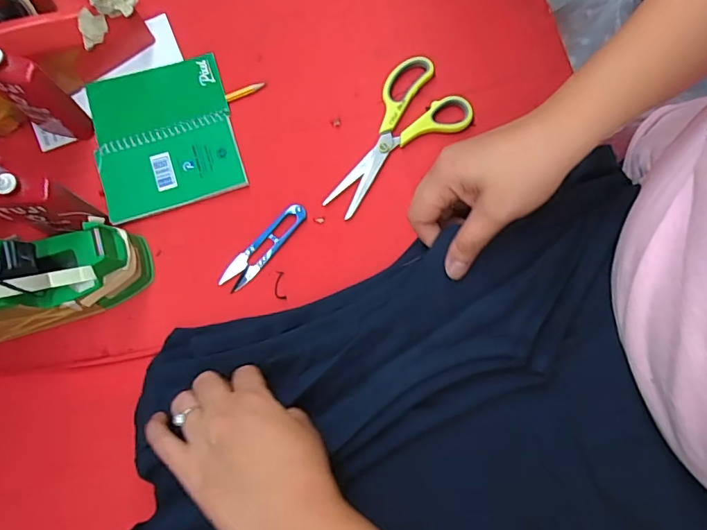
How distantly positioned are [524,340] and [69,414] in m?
0.400

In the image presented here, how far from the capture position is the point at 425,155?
0.494 m

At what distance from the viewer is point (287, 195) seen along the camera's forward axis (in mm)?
481

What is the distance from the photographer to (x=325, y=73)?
0.520 meters

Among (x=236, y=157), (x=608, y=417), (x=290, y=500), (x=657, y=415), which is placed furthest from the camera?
(x=236, y=157)

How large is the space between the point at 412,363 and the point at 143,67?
1.380 ft

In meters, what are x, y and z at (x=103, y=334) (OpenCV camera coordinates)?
(-0.230, 0.064, 0.449)

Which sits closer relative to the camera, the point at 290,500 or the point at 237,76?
the point at 290,500

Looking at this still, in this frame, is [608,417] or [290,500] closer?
[290,500]

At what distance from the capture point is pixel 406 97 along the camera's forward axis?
19.59 inches

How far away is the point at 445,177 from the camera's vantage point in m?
0.367

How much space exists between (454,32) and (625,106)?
0.253 m

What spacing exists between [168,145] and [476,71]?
1.075 ft

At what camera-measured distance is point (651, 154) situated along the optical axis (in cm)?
46.2

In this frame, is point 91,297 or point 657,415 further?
point 91,297

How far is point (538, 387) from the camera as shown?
0.399 meters

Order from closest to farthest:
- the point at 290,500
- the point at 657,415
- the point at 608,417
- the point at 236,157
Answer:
1. the point at 290,500
2. the point at 657,415
3. the point at 608,417
4. the point at 236,157

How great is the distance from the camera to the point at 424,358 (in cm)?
39.9

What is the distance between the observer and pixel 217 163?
486mm

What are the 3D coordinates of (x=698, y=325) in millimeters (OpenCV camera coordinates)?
(191, 34, 271)

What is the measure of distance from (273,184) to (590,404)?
0.344m

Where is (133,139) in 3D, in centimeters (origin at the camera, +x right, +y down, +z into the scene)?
(-21.8, -12.4, 48.5)

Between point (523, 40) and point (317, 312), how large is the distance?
37.3cm
